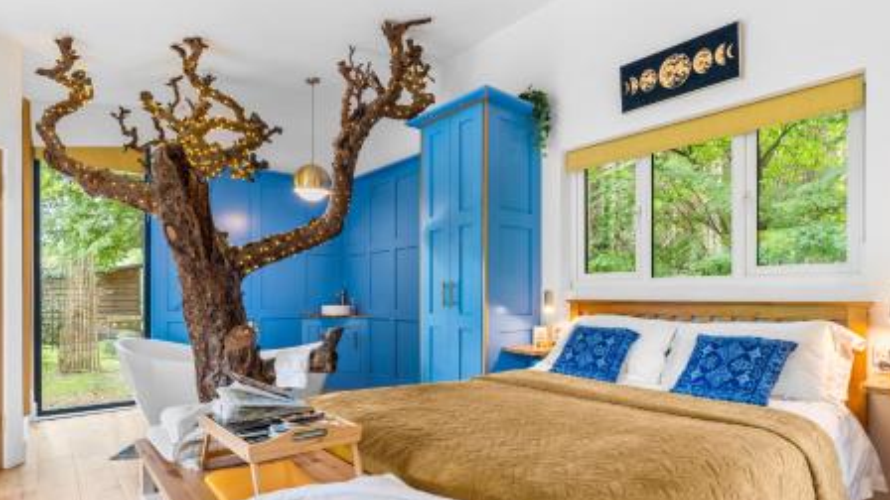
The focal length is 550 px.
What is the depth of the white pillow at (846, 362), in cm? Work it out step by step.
Opposite edges: (841, 324), (846, 403)
Real span ≈ 34.1 cm
Apparent span = √((846 − 841)² + (403 − 324)²) = 79 px
Depth = focal length × real span ÷ apparent span = 550 × 34.1 ÷ 79 = 237.4 cm
